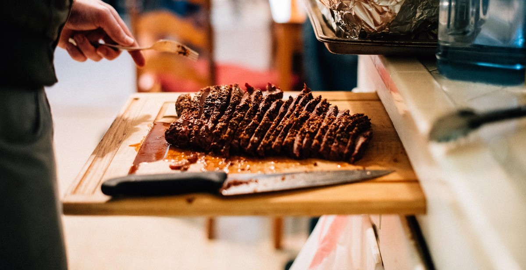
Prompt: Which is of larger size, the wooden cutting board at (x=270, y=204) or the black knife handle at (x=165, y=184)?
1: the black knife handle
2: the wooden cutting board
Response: 2

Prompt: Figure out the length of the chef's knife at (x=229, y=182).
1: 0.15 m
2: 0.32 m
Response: 2

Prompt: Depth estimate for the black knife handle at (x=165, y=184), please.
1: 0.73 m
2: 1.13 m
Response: 1

